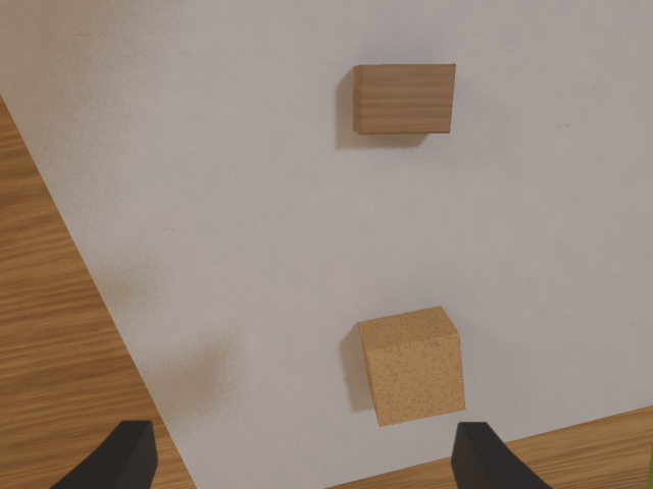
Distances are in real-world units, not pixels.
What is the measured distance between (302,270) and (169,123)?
0.407 feet

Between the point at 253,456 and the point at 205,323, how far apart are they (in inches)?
5.03

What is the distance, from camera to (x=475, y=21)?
0.825 feet

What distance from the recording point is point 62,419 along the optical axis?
1.078 feet

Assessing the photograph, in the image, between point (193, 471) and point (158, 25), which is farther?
point (193, 471)

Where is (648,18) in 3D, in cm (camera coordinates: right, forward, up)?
(19.1, 25.8, 13.4)

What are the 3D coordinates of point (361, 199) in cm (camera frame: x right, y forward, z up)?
(2.3, 28.3, 3.0)

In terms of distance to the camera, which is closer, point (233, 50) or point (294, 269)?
point (233, 50)

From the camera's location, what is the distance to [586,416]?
14.36 inches

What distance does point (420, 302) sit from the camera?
31.4cm

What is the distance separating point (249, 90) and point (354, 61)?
0.064 meters

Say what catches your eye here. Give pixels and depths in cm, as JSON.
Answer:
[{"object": "box", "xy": [413, 365], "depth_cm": 28.6}, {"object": "block", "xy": [403, 98], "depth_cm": 23.5}]

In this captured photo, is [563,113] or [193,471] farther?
[193,471]

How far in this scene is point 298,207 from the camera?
0.926ft

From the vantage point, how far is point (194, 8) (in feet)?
0.782

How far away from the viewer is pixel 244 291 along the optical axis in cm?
30.0

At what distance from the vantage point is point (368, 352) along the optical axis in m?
0.280

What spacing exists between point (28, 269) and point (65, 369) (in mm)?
79
